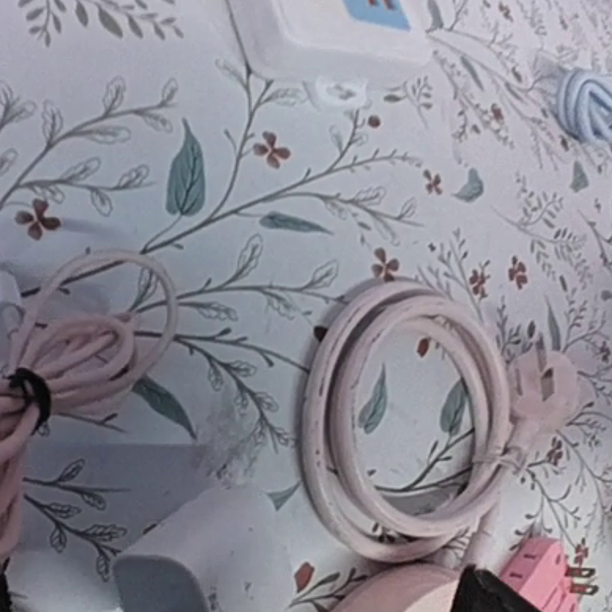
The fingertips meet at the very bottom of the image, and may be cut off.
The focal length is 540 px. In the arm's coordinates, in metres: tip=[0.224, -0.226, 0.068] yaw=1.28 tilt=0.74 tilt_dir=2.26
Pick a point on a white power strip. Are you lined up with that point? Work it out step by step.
White power strip: at (328, 24)
Spot straight below the gripper: (198, 583)
Offset right in the picture ≈ 0.054 m
Offset up in the picture ≈ 0.173 m
Picture right, in the arm's axes = (cos(yaw), sin(yaw)) = (cos(1.28), sin(1.28)) = (0.287, 0.958)
Picture up, in the arm's axes = (-sin(yaw), cos(yaw)) = (-0.958, 0.287)
Move = offset right · picture right + offset up · picture up = 0.054 · (0.287, 0.958) + 0.173 · (-0.958, 0.287) = (-0.150, 0.101) m
Target = tip + move = (0.224, -0.226) + (-0.150, 0.101) = (0.074, -0.125) m
Length of the move = √((-0.150)² + 0.101²) = 0.181 m
Lined up (within 0.02 m)? 0.181 ≥ 0.02, so no
